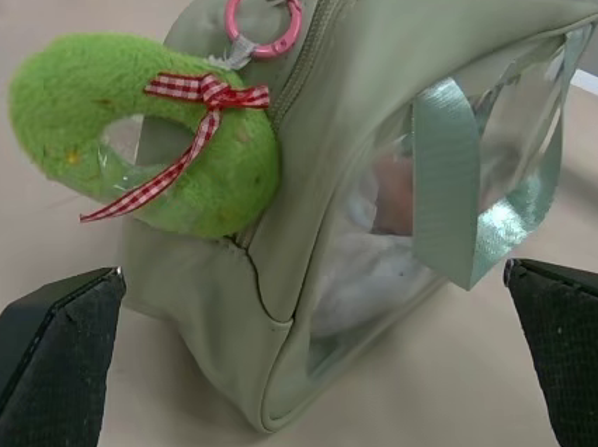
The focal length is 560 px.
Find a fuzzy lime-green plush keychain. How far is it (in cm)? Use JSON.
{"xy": [89, 81], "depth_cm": 15.8}
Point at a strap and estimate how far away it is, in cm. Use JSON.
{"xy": [459, 243], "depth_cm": 19.8}
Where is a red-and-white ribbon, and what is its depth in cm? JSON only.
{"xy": [207, 88], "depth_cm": 16.1}
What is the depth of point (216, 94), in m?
0.162
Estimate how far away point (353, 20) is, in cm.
16.5
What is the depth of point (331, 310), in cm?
22.4
